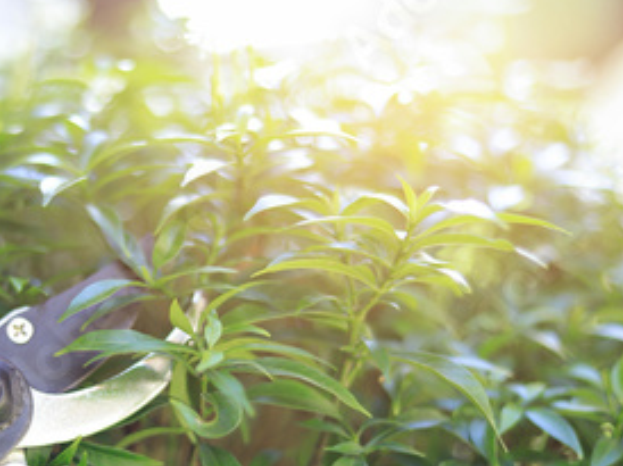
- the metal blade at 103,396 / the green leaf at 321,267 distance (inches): 2.2
